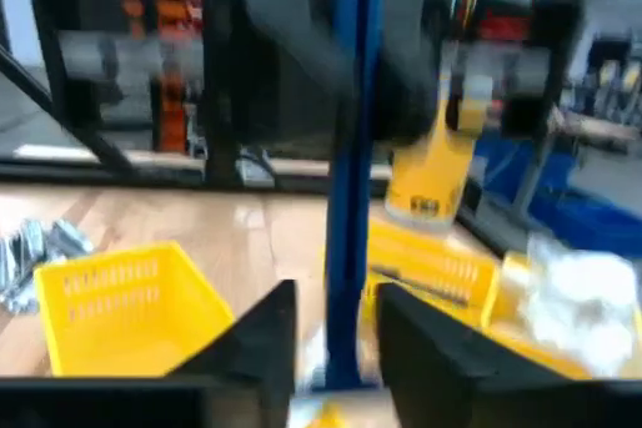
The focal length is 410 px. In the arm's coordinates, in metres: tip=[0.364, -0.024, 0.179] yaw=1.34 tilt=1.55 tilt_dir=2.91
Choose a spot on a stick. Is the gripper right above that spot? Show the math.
Stick: pixel (349, 162)
Spot straight below the gripper: (334, 295)
Error right in the image ≈ -0.002 m
Error up in the image ≈ -0.005 m, ignoring height (the point only appears above the landing spot because of the viewpoint)
Image right, in the arm's axes = (cos(yaw), sin(yaw)) = (cos(1.34), sin(1.34)) = (0.229, 0.973)
Image up, in the arm's axes = (-sin(yaw), cos(yaw)) = (-0.973, 0.229)
Move = error right × image right + error up × image up = -0.002 × (0.229, 0.973) + (-0.005) × (-0.973, 0.229) = (0.004, -0.003) m
Target = tip + move = (0.364, -0.024) + (0.004, -0.003) = (0.368, -0.027) m
Length of the move = √(0.004² + (-0.003)²) = 0.005 m
Lined up (within 0.02 m)? 0.005 < 0.02, so yes
